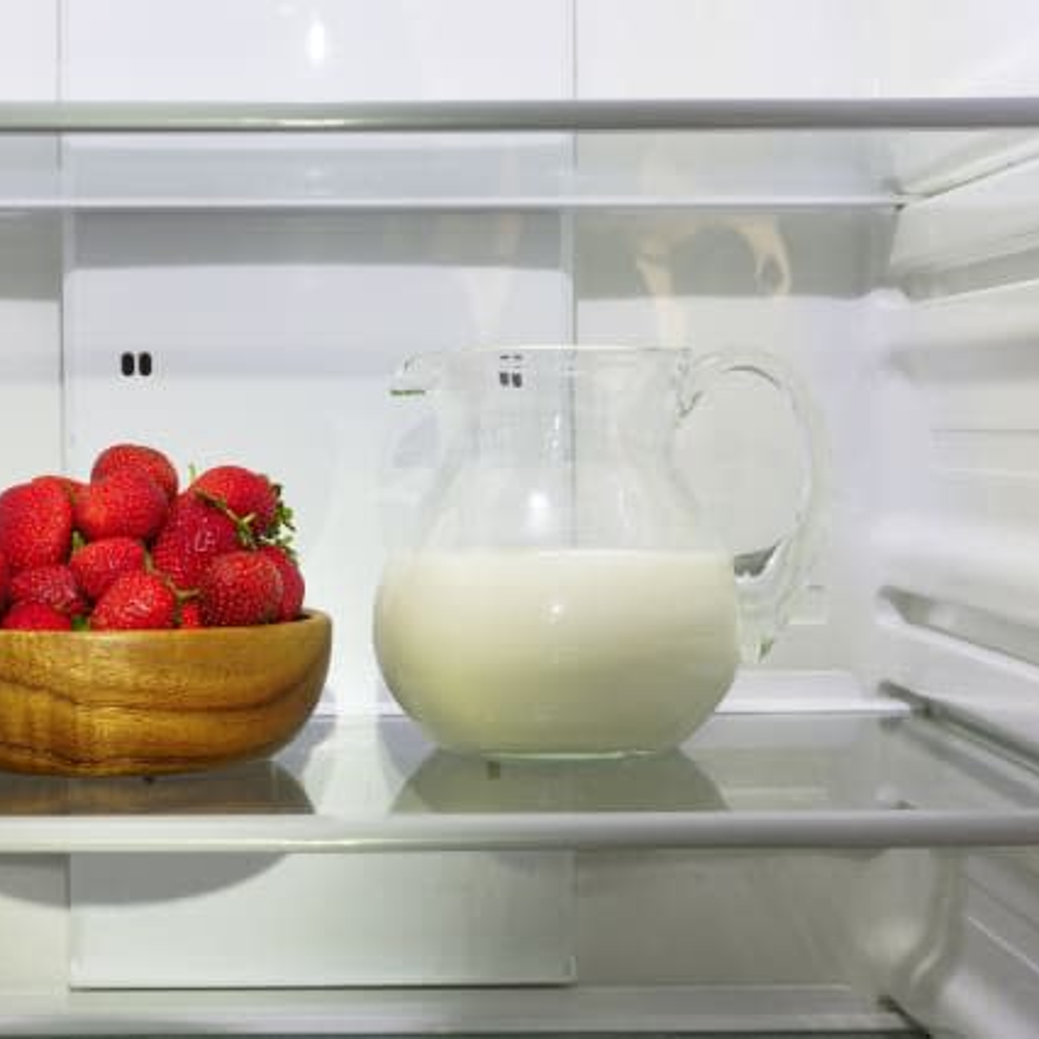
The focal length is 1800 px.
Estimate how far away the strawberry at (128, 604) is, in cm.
91.5
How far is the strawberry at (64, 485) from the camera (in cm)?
98.6
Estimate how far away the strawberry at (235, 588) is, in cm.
92.9
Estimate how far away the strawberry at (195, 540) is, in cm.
96.2
